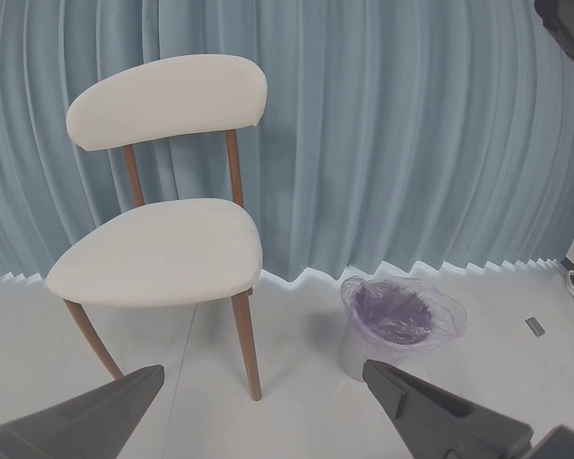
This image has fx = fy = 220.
Query: Is it the spot at 232,330 or the spot at 233,78 that's closer to the camera? Reply in plain English.
Result: The nearer one is the spot at 233,78.
Query: Is it the spot at 396,83 or the spot at 296,265 that's closer to the camera? Reply in plain English.
Result: The nearer one is the spot at 396,83.
Query: Is it the spot at 382,425 or the spot at 164,199 that's closer to the camera? Reply in plain English.
Result: The nearer one is the spot at 382,425.
Query: So how far is the spot at 164,199 from the spot at 270,305? Reply in plain English.
Result: Around 54.8 centimeters, point to point.
Query: Depth estimate for the spot at 270,305, please. Reply in plain English.
Result: Close to 79.4 centimeters.
Query: How long would a straight line from the spot at 396,83 to the spot at 232,330 be? Reply in plain English.
Result: Around 101.3 centimeters, point to point.
Query: Between the spot at 382,425 and the spot at 233,78, how far is it? Reply in plain English.
Result: I'd say 91.7 centimeters.
